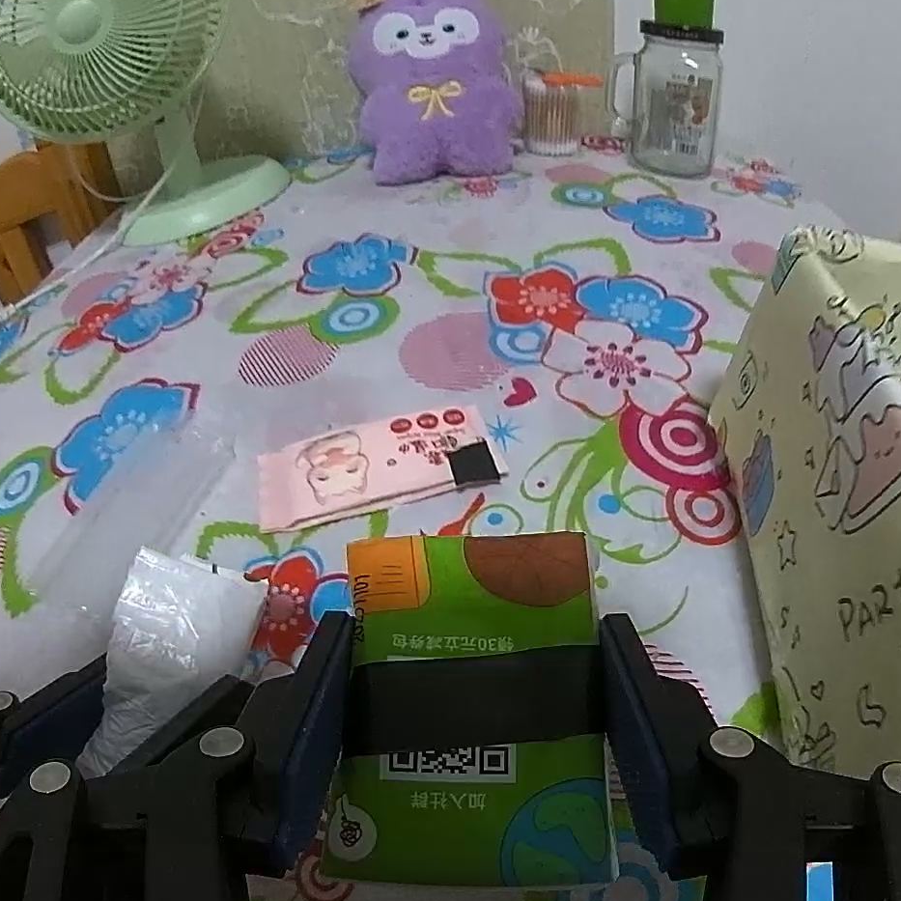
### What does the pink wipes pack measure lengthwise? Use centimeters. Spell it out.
nine centimetres

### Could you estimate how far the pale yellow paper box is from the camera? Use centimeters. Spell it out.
eleven centimetres

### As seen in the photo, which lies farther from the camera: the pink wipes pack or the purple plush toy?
the purple plush toy

